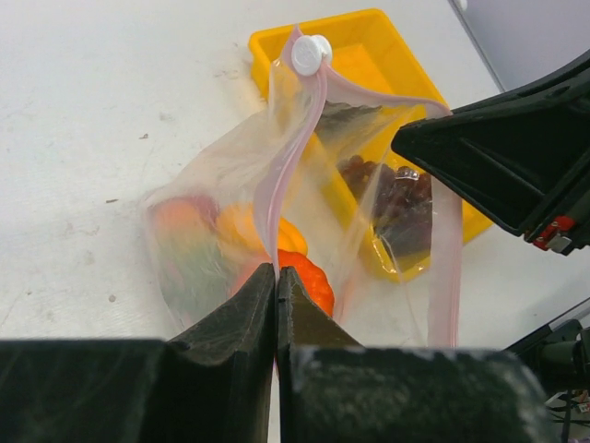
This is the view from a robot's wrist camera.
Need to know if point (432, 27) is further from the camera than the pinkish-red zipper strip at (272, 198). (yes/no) Yes.
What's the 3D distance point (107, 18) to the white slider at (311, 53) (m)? 0.490 metres.
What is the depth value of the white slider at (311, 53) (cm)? 16.2 centimetres.
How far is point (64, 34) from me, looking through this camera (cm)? 49.8 centimetres.
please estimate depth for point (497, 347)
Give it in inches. 21.8 inches.
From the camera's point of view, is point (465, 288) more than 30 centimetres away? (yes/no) Yes.
